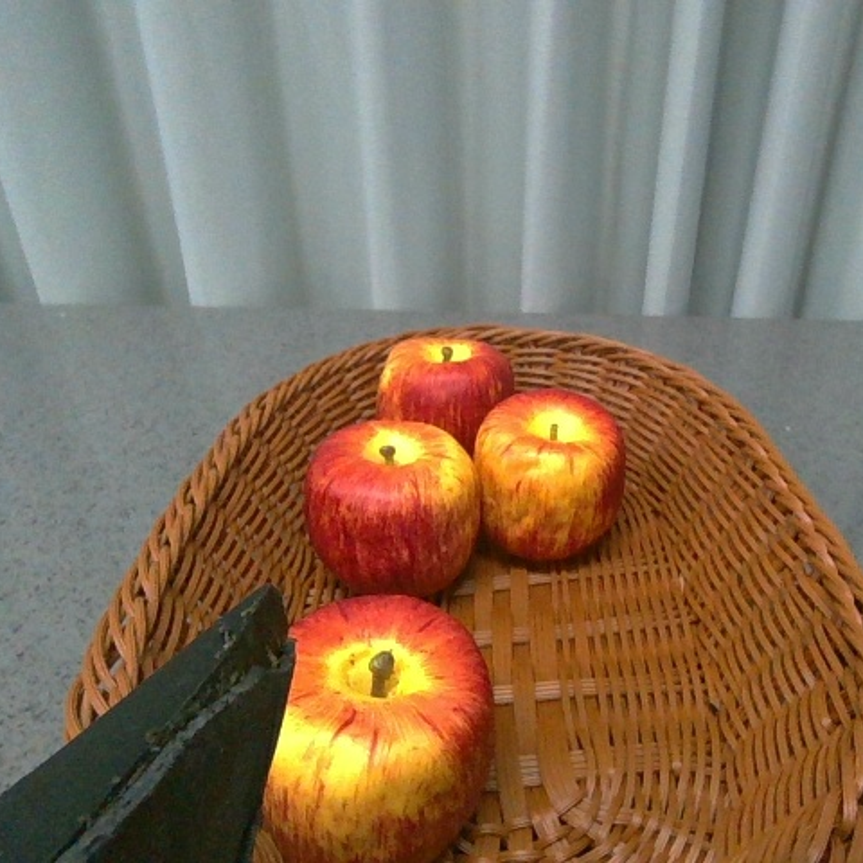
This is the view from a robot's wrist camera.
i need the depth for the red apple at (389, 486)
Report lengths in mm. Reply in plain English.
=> Maybe 264 millimeters.
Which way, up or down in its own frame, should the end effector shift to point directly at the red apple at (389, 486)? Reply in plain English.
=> Shift down.
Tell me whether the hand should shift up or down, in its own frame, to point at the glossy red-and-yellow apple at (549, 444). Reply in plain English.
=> Move down.
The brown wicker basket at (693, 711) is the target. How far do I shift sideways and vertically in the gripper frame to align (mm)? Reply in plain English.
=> It's 56 millimeters right and 138 millimeters down.
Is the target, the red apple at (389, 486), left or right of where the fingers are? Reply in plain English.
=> My answer: left.
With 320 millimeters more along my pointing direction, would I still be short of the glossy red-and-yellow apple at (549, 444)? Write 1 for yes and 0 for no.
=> 0
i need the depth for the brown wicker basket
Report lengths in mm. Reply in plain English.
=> Its depth is about 251 millimeters.
